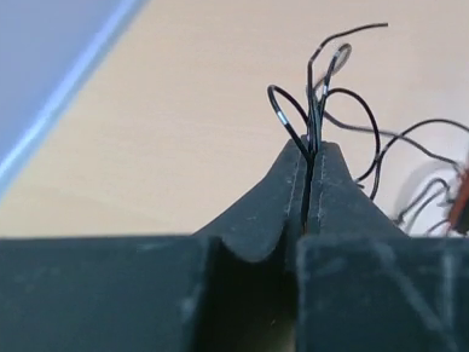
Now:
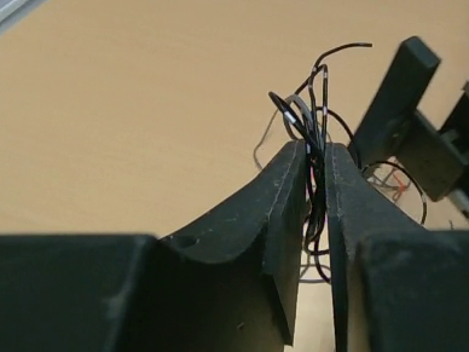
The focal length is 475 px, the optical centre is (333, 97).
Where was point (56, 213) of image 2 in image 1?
[171, 206]
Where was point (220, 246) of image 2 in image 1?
on the gripper
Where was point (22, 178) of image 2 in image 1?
[145, 178]
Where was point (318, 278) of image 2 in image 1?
hidden
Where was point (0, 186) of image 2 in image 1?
[130, 187]
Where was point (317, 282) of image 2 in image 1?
hidden
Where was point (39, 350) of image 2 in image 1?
on the gripper
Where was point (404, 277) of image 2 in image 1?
on the gripper
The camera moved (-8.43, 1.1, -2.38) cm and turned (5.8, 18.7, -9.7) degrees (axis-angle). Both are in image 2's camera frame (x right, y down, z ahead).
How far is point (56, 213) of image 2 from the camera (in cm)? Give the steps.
In image 1: (171, 206)
Lens distortion: small
Corrected for the turn = (171, 206) rotated by (-5.8, -18.7, 9.7) degrees = (-67, 235)
Disparity in x = -67 - 56 = -123 px
Pixels from centre = -67 - 333 = -400 px
Depth = (focal length × move right - pixels from centre × move ahead) / disparity = (475 × (-8.43) - (-400) × (-2.38)) / (-123) = (-4004.25 - 952) / (-123) = -4956.25 / (-123) = 40.3 cm
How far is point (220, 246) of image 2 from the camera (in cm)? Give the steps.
In image 1: it moves with the camera, so can't triangulate
Estimated depth ≈ 7.0 cm
